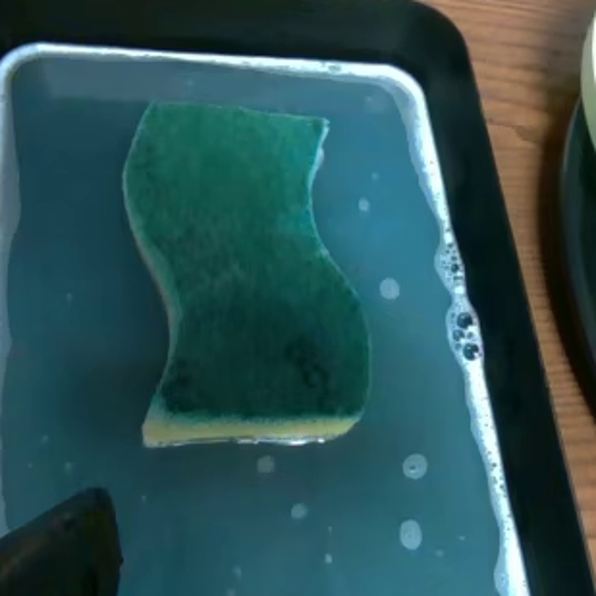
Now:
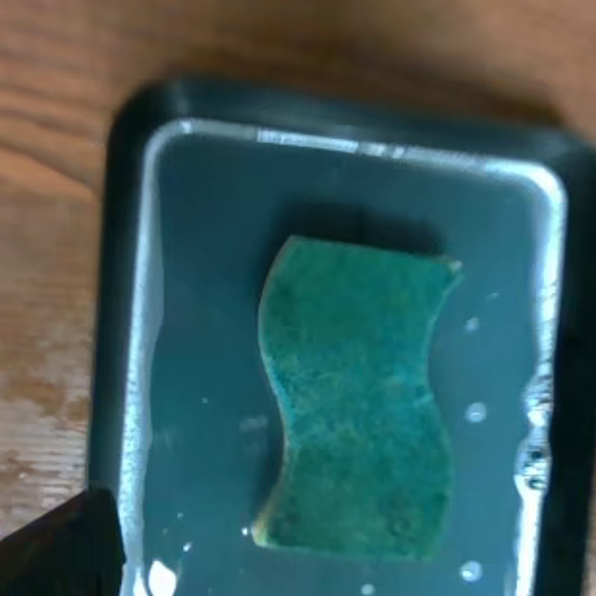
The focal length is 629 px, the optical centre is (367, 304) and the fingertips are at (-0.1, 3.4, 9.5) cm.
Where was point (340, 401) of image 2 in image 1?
[221, 250]
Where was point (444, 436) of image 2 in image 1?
[351, 288]
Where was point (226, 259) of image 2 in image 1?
[88, 160]
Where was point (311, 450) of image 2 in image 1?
[197, 308]
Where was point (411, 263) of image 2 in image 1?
[277, 117]
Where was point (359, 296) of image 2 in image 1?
[227, 145]
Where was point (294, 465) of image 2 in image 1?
[179, 328]
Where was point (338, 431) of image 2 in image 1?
[224, 281]
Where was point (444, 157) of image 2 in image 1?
[300, 63]
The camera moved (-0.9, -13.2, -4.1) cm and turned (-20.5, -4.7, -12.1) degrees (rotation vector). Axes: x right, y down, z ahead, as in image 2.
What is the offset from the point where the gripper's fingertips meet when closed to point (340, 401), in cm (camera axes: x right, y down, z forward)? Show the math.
In image 1: (221, 250)
Lens distortion: small
With the camera's turn undone = (221, 250) rotated by (20.5, 4.7, 12.1) degrees = (303, -19)
Parallax in y = -19 - 401 = -420 px
Pixels from centre = -19 - 304 = -323 px
Depth = (focal length * move down - pixels from centre * move ahead) / parallax = (629 * (-13.2) - (-323) * (-4.1)) / (-420) = (-8302.8 - 1324.3) / (-420) = -9627.1 / (-420) = 22.9 cm
Right of the camera = (x - centre x) * depth / focal length = (340 - 367) * 22.9 / 629 = -1.0 cm
Down from the camera = (y - centre y) * depth / focal length = (401 - 304) * 22.9 / 629 = 3.5 cm
From the fingertips = (right, down, depth) - fingertips = (-1.0, 3.5, 22.9) - (-0.1, 3.4, 9.5) = (-0.9, 0.1, 13.4) cm
Between the fingers? no
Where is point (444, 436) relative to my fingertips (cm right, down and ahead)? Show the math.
In image 1: (351, 288)
Lens distortion: small
With the camera's turn undone = (351, 288) rotated by (20.5, 4.7, 12.1) degrees = (433, 54)
Parallax in y = 54 - 436 = -382 px
Pixels from centre = 54 - 304 = -250 px
Depth = (focal length * move down - pixels from centre * move ahead) / parallax = (629 * (-13.2) - (-250) * (-4.1)) / (-382) = (-8302.8 - 1025) / (-382) = -9327.8 / (-382) = 24.4 cm
Right of the camera = (x - centre x) * depth / focal length = (444 - 367) * 24.4 / 629 = 3.0 cm
Down from the camera = (y - centre y) * depth / focal length = (436 - 304) * 24.4 / 629 = 5.1 cm
From the fingertips = (right, down, depth) - fingertips = (3.0, 5.1, 24.4) - (-0.1, 3.4, 9.5) = (3.1, 1.7, 14.9) cm
Between the fingers? no
